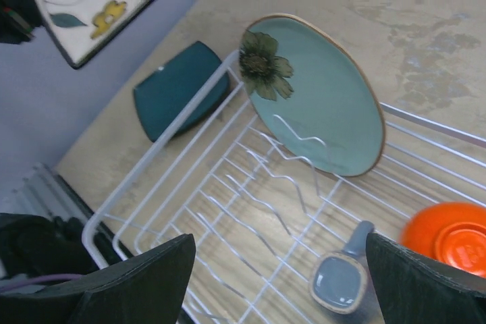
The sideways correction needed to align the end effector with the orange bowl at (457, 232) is 15 centimetres right.
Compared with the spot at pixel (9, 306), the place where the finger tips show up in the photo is higher.
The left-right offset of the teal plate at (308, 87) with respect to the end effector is 3 centimetres right.
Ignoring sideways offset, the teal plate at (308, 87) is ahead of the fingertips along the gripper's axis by 20 centimetres.
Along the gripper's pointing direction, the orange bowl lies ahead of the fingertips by 6 centimetres.
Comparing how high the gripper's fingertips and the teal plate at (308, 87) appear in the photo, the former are lower.
